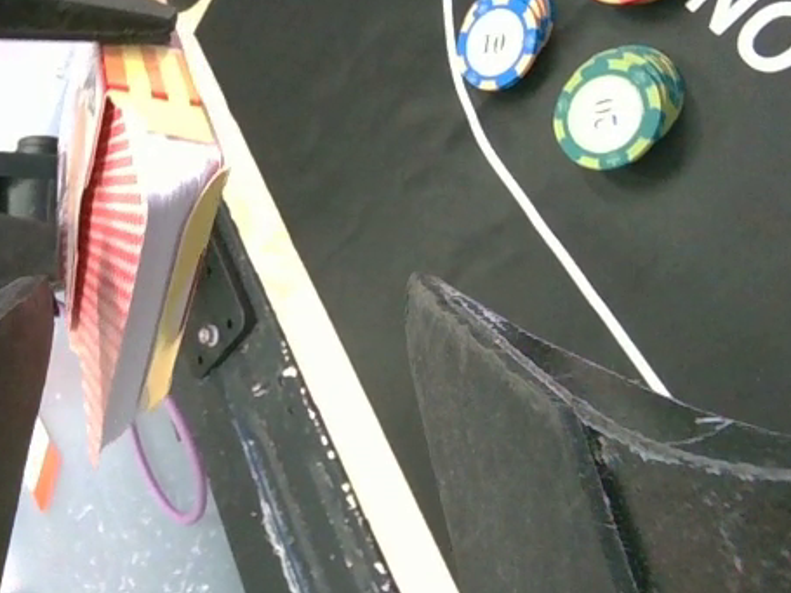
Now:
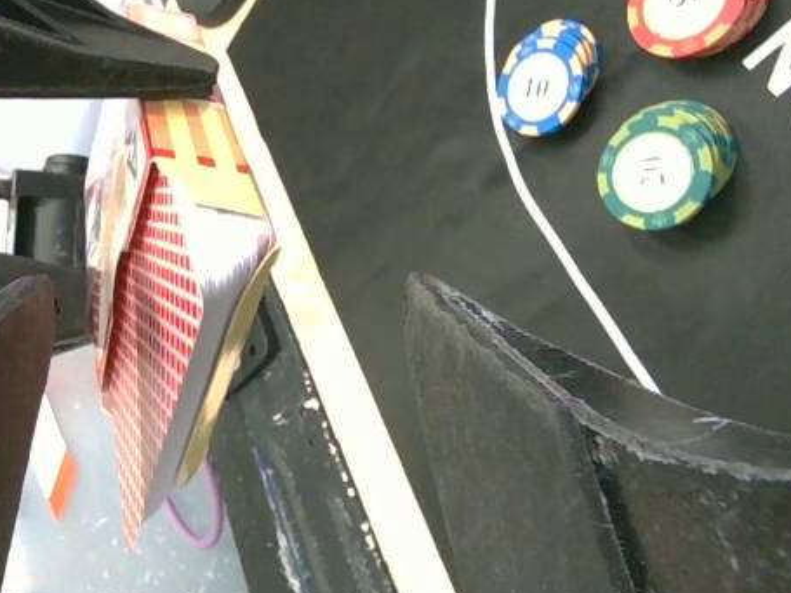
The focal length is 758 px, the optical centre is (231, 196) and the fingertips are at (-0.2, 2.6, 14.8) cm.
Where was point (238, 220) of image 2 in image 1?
[188, 146]
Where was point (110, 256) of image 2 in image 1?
[74, 198]
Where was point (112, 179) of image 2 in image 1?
[74, 129]
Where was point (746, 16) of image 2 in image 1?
out of view
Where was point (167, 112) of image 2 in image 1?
[125, 54]
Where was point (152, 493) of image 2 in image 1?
[111, 409]
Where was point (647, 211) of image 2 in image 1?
[601, 151]
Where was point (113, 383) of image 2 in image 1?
[81, 322]
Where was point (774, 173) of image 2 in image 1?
[719, 107]
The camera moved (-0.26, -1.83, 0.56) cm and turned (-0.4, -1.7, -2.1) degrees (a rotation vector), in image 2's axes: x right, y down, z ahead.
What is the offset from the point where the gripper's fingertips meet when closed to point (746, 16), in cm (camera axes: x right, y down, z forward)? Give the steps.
Same point in image 1: out of view, so can't triangulate
Estimated depth ≈ 24.8 cm
Right of the camera ≈ 17.1 cm
Down from the camera ≈ -6.0 cm
From the fingertips = (right, down, depth) − fingertips = (17.1, -6.0, 24.8) − (-0.2, 2.6, 14.8) = (17.3, -8.6, 10.0) cm
Is that point where the fingertips would close? no
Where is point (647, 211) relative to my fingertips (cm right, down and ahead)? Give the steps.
Same point in image 1: (601, 151)
Lens distortion: small
With the camera's turn undone = (601, 151) rotated by (0.4, 1.7, 2.1) degrees = (631, 159)
Parallax in y = 159 − 211 = -52 px
Pixels from centre = 159 − 196 = -37 px
Depth = (focal length × move down − pixels from centre × move ahead) / parallax = (758 × (-1.83) − (-37) × 0.56) / (-52) = (-1387.14 − (-20.72)) / (-52) = -1366.42 / (-52) = 26.3 cm
Right of the camera ≈ 14.6 cm
Down from the camera ≈ 0.5 cm
From the fingertips = (right, down, depth) − fingertips = (14.6, 0.5, 26.3) − (-0.2, 2.6, 14.8) = (14.8, -2.1, 11.5) cm
Is that point where the fingertips would close? no
